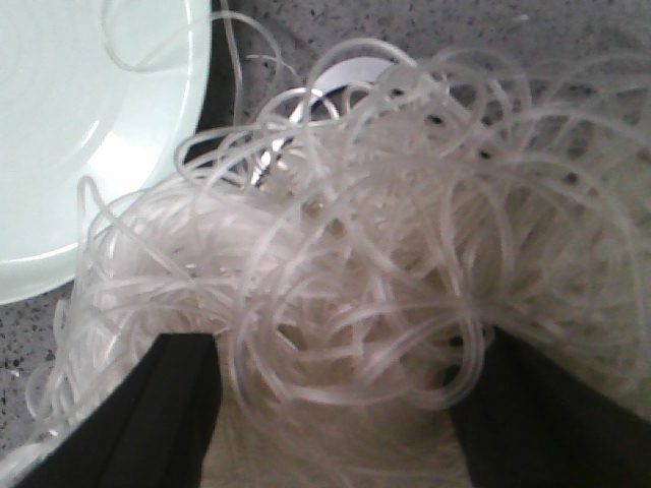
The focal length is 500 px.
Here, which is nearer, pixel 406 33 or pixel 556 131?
pixel 556 131

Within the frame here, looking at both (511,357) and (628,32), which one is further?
(628,32)

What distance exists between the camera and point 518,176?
0.380ft

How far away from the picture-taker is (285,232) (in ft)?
0.365

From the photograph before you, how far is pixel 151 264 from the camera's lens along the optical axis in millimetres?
126

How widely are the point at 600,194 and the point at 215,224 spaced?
3.59 inches

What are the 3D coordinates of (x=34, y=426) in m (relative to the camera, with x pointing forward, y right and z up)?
(0.194, -0.111, -0.075)

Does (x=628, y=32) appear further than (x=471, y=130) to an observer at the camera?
Yes

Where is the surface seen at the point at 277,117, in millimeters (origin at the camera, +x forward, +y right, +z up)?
(167, -15, 38)

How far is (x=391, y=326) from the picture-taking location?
99mm

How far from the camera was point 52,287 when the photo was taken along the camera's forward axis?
0.179 m

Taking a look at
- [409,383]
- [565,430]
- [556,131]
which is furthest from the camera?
[556,131]

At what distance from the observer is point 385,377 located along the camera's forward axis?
0.307 ft

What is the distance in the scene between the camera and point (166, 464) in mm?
68

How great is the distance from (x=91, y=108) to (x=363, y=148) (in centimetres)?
11.2

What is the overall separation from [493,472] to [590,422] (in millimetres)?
19

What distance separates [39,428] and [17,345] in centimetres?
3.5

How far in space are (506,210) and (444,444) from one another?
52 mm

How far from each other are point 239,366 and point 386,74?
0.100 m

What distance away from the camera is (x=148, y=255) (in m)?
0.126

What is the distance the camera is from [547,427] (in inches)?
2.99

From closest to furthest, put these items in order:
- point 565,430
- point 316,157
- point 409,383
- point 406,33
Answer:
point 565,430, point 409,383, point 316,157, point 406,33

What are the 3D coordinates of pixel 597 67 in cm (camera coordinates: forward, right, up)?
(16.7, 9.1, 5.4)
